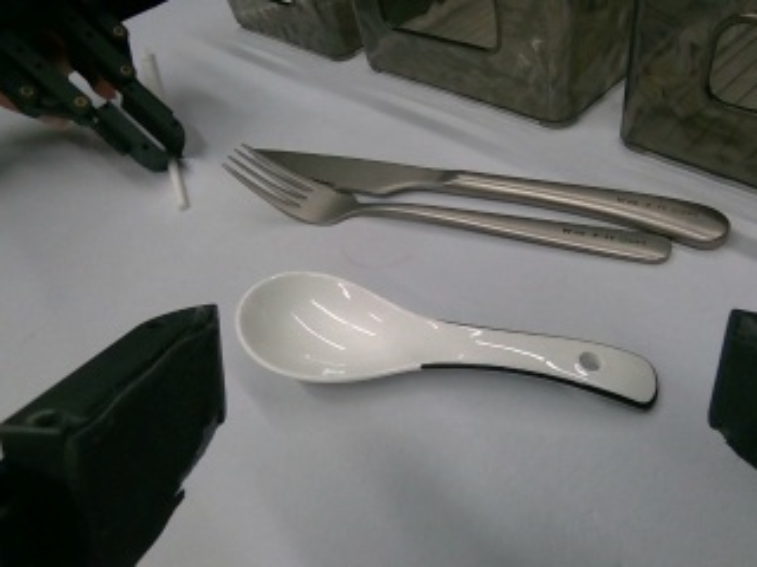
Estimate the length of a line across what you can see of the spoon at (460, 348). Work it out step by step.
True size ≈ 13.3 cm
Opposite edges: (237, 316), (654, 376)
Size in the image = sqrt((654 - 237)^2 + (376 - 316)^2) = 421 px
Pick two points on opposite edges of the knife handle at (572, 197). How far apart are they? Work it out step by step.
True size ≈ 10.7 cm
Opposite edges: (458, 172), (728, 232)
Size in the image = sqrt((728 - 458)^2 + (232 - 172)^2) = 277 px
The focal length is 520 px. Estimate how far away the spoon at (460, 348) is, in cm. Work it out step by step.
Depth = focal length * true size / size in the image = 520 * 13.3 / 421 = 16.4 cm
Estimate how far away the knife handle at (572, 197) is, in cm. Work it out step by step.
Depth = focal length * true size / size in the image = 520 * 10.7 / 277 = 20.1 cm
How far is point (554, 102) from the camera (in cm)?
23.5
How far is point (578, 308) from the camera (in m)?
0.174
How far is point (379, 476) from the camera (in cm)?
15.0
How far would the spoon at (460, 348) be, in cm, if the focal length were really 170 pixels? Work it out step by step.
Depth = focal length * true size / size in the image = 170 * 13.3 / 421 = 5.4 cm
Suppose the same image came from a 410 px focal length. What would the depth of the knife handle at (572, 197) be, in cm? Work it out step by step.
Depth = focal length * true size / size in the image = 410 * 10.7 / 277 = 15.8 cm
